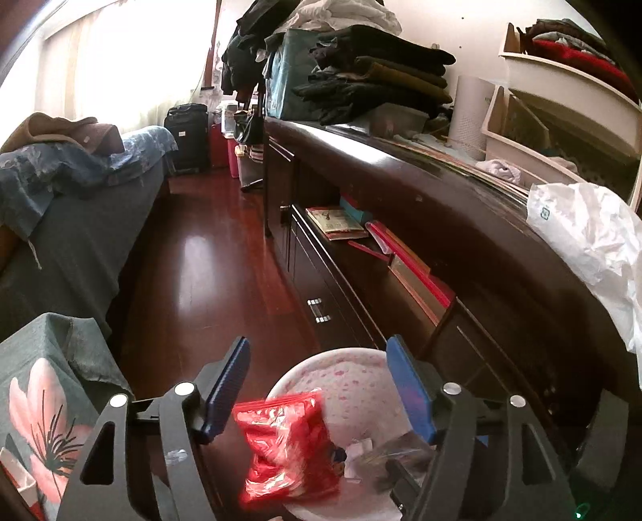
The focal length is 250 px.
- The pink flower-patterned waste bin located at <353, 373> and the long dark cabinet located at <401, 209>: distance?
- 22.3 centimeters
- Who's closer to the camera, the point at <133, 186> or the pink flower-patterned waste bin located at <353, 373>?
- the pink flower-patterned waste bin located at <353, 373>
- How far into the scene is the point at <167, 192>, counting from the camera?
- 163.1 centimeters
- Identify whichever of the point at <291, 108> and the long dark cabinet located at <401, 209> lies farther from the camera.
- the point at <291, 108>
